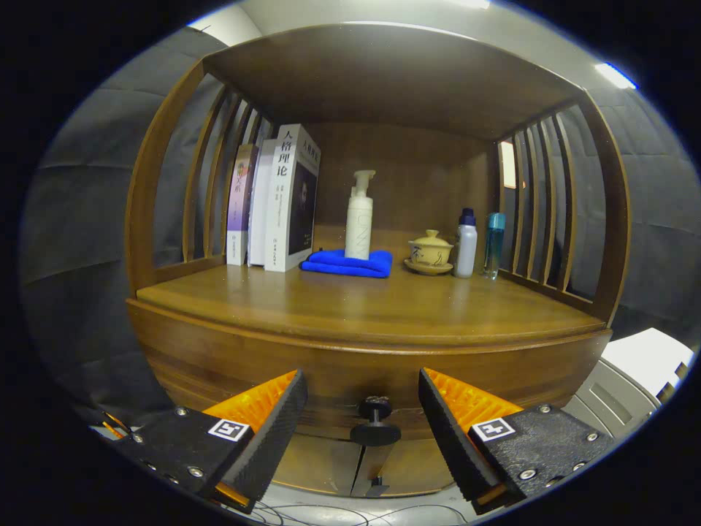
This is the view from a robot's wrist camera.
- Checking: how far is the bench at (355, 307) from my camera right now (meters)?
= 0.224
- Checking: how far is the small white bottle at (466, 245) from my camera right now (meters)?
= 0.381
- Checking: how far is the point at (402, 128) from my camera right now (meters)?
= 0.457
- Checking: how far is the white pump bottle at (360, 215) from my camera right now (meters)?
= 0.398
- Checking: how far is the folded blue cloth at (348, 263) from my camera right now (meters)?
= 0.363
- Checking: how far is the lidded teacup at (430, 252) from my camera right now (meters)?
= 0.385
